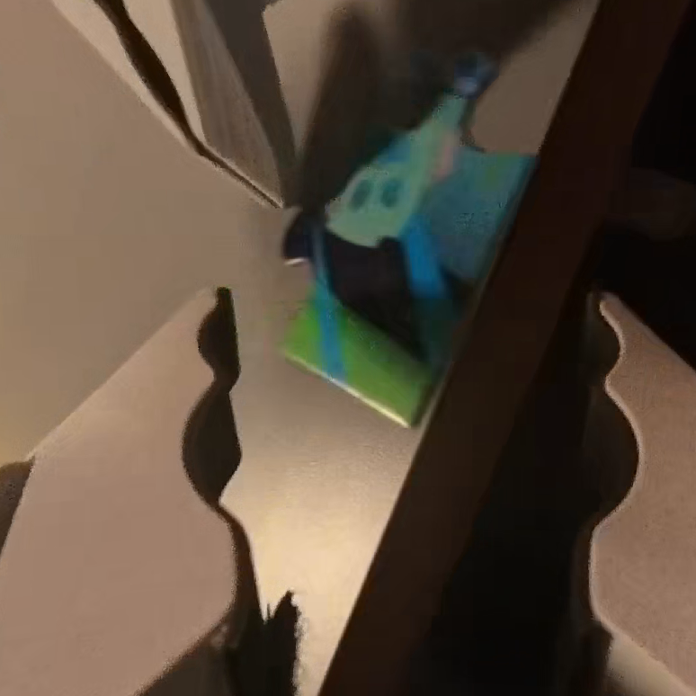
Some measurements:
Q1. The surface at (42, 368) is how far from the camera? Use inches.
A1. About 9.6 inches.

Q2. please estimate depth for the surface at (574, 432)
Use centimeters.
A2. About 14.2 centimeters.

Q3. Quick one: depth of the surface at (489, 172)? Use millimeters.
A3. About 143 millimeters.

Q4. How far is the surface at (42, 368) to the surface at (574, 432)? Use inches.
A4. About 6.9 inches.

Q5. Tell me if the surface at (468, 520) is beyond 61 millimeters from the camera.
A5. Yes.

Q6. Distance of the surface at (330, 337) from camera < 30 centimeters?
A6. Yes.

